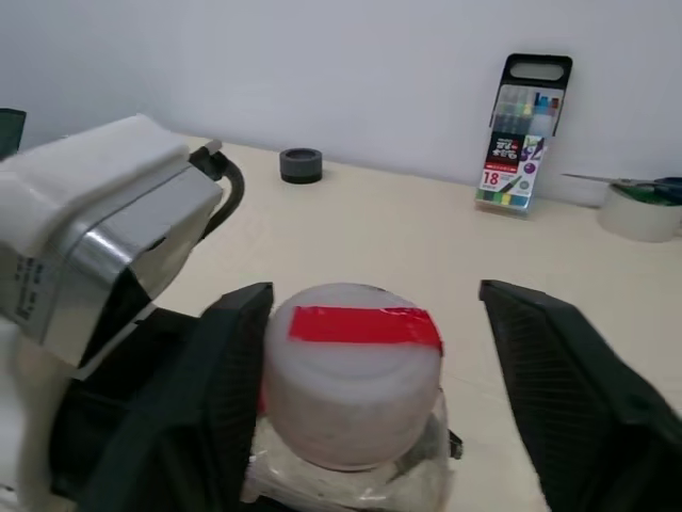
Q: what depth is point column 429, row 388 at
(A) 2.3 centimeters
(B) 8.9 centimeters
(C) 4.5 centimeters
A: (B) 8.9 centimeters
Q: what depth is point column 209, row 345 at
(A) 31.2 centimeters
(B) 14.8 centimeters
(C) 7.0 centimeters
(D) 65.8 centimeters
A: (C) 7.0 centimeters
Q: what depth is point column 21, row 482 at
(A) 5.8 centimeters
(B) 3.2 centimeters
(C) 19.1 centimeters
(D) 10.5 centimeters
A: (D) 10.5 centimeters
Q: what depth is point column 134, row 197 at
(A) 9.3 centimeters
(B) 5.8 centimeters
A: (A) 9.3 centimeters
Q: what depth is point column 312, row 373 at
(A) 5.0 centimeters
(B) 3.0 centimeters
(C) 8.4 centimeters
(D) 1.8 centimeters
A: (C) 8.4 centimeters
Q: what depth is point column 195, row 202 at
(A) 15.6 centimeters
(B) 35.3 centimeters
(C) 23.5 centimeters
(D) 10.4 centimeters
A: (D) 10.4 centimeters
